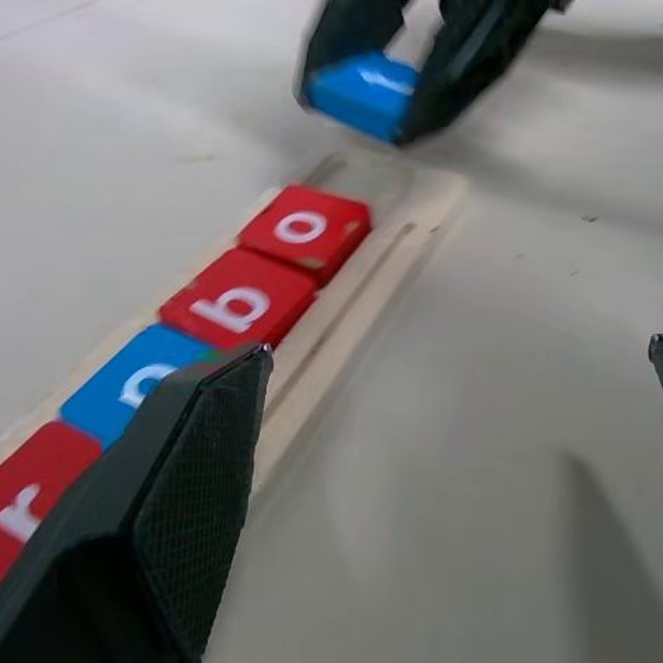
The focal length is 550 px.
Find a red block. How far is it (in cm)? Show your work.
Pixel: (310, 229)
Endpoints: (268, 206), (354, 251)
Size in the image = √((354 - 268)² + (251 - 206)²) = 97 px
True size ≈ 3.2 cm
Depth = focal length · true size / size in the image = 550 · 3.2 / 97 = 18.1 cm
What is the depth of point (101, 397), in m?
0.130
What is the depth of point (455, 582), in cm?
11.0
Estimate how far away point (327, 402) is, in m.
0.138
